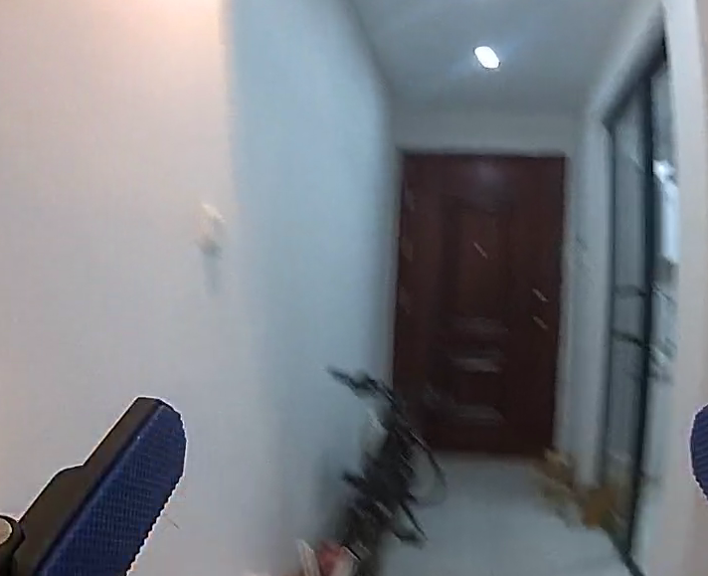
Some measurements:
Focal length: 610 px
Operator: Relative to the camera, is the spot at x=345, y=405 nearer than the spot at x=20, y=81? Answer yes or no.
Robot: No
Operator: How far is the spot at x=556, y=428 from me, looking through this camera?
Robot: 13.2 ft
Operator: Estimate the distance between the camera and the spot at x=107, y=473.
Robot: 0.3 ft
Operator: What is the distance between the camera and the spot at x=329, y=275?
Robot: 8.5 ft
